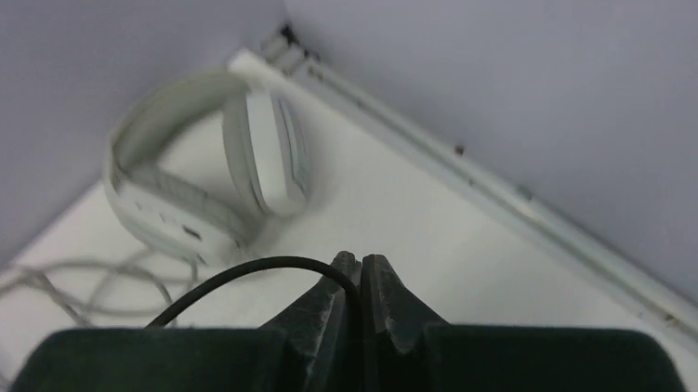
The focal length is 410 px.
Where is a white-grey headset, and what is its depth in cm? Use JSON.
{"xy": [202, 229], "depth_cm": 30.1}
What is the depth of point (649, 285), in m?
0.333
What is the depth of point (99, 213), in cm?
41.1
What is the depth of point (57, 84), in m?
0.340
